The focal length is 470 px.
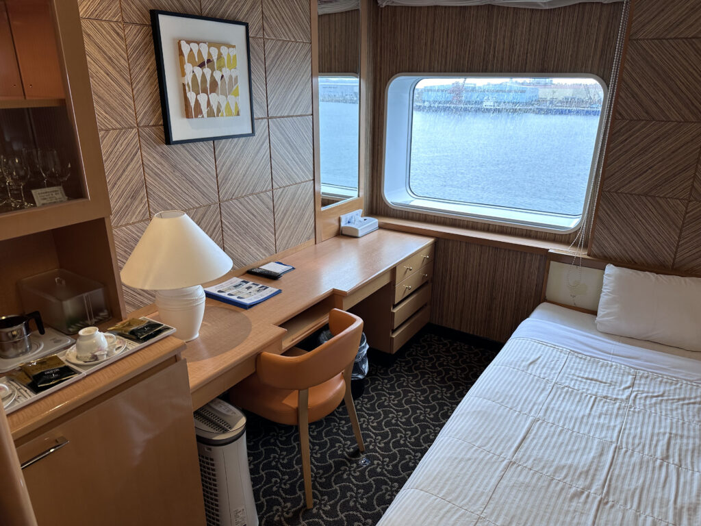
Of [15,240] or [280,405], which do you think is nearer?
[15,240]

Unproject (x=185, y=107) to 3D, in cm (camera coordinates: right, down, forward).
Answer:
(-74, -70, 214)

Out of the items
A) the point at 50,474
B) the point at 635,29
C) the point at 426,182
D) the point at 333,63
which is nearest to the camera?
the point at 50,474

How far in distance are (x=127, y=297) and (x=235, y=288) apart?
527 mm

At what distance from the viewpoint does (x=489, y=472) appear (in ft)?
5.39

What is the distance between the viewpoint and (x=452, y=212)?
347 centimetres

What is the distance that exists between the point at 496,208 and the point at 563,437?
6.67ft

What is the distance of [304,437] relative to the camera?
204 cm

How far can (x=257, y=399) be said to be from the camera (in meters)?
2.09

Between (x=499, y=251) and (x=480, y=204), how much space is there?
561mm

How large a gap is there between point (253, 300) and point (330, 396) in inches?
23.3

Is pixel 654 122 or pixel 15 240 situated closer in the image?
pixel 15 240

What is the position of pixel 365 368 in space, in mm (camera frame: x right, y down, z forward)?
(90, 617, 2787)

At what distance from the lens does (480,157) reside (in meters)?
3.48

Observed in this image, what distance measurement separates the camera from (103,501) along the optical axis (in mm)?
1400

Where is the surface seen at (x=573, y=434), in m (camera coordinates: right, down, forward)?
(0.86, 0.66, 1.83)

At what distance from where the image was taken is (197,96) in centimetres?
217

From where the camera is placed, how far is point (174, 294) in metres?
1.79

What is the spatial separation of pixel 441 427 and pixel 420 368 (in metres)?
0.59

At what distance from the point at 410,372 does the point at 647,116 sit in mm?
2002

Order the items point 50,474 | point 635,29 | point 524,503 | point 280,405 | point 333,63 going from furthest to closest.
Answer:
point 333,63 → point 635,29 → point 280,405 → point 524,503 → point 50,474

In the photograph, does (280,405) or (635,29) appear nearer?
(280,405)

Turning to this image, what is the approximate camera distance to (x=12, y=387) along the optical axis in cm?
130
